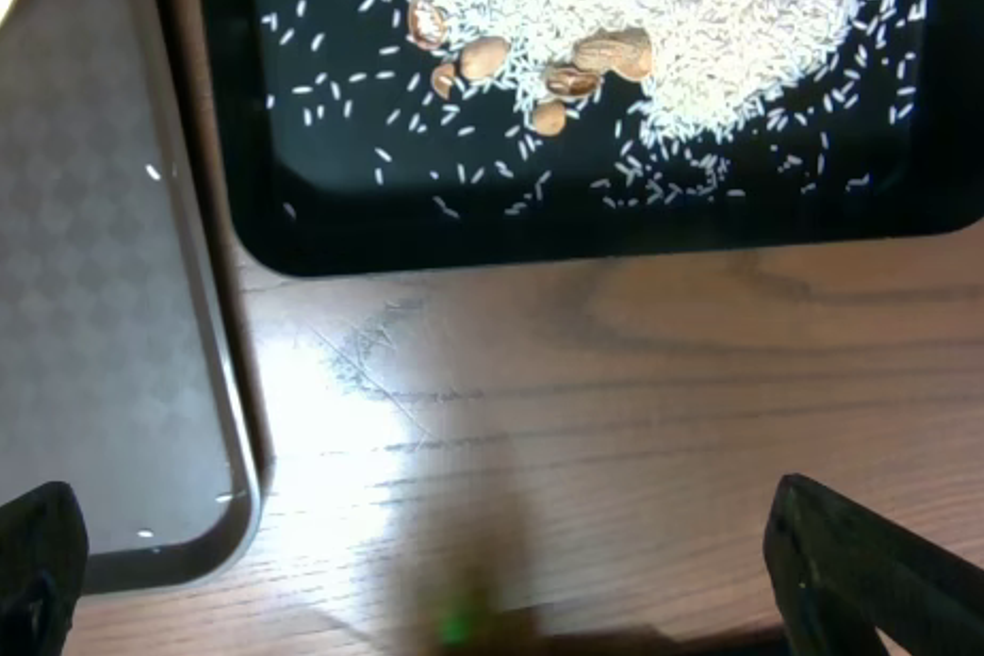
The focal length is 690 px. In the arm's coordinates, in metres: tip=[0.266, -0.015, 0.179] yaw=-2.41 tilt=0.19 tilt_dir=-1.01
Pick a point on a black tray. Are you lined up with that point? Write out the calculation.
Black tray: pixel (324, 224)
Spot straight below the gripper: (399, 279)
Gap right in the image ~ -0.030 m
Gap up in the image ~ 0.015 m
Image right, in the arm's axes = (cos(yaw), sin(yaw)) = (cos(-2.41), sin(-2.41)) = (-0.744, -0.668)
Image up, in the arm's axes = (-sin(yaw), cos(yaw)) = (0.668, -0.744)
Move = gap right * image right + gap up * image up = -0.030 * (-0.744, -0.668) + 0.015 * (0.668, -0.744) = (0.032, 0.009) m
Target = tip + move = (0.266, -0.015) + (0.032, 0.009) = (0.298, -0.006) m
Length of the move = sqrt(0.032**2 + 0.009**2) = 0.033 m
Lined up (within 0.02 m)? 0.033 >= 0.02, so no
